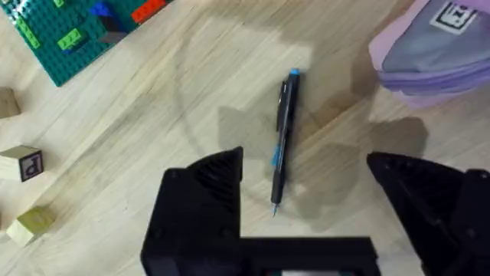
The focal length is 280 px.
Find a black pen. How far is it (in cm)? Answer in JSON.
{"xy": [283, 142], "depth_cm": 25.9}
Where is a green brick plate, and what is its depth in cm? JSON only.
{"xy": [69, 31], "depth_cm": 27.3}
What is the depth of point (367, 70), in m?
0.24
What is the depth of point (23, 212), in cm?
36.6
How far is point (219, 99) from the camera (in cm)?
26.9
